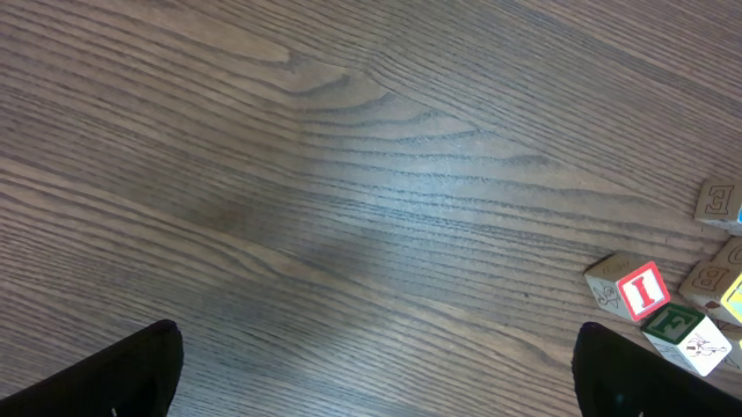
hmm, the pale wooden block near x=624, y=278... left of my hand or right?
right
Robot, how far forward along the gripper's pointing direction is the pale wooden block near x=624, y=278 from your fingertips, in centimetres?
12.2
